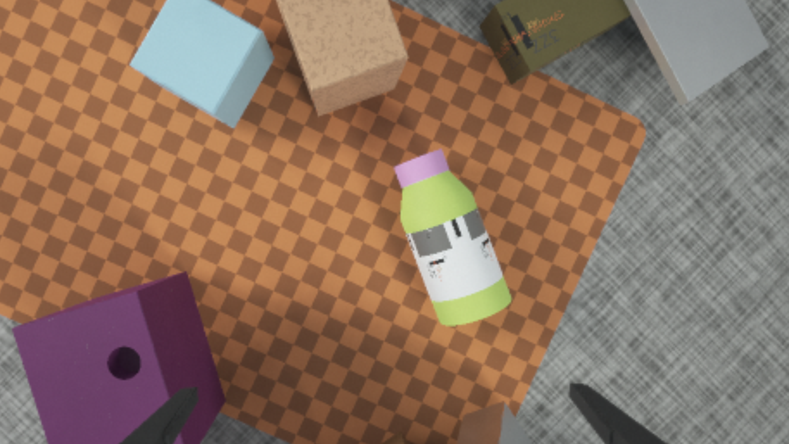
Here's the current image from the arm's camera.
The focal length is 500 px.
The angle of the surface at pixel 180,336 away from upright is 0 degrees.
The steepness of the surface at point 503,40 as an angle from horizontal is 89 degrees.
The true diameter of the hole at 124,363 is 0.6 inches.
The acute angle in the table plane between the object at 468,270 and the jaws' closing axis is 70 degrees.
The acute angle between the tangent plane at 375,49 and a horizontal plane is 0 degrees.
